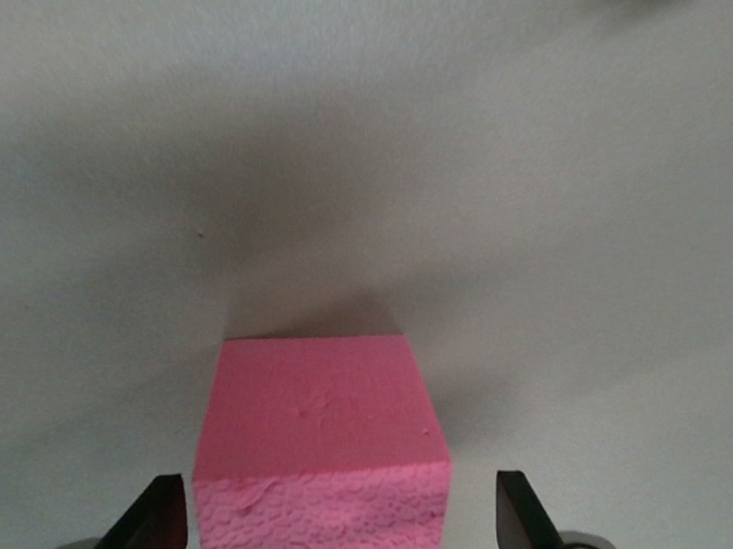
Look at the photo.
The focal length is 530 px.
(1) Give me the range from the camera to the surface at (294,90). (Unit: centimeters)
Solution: The camera is 14 cm from the surface at (294,90).
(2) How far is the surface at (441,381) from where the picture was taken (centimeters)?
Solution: 18 cm or so.
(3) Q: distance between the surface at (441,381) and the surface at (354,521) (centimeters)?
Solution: Roughly 7 cm in a straight line.
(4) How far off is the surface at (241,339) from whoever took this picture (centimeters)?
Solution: Depth: 16 cm.
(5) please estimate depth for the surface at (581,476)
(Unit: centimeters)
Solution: Approximately 21 cm.
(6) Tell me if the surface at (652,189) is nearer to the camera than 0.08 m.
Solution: No
